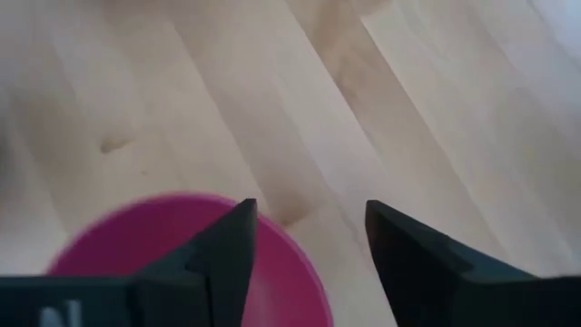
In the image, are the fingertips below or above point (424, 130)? below
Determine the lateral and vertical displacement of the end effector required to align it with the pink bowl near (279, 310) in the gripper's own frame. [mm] left: 18 / down: 112
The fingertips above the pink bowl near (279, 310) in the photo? yes
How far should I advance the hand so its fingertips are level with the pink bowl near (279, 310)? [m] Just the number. 0.06
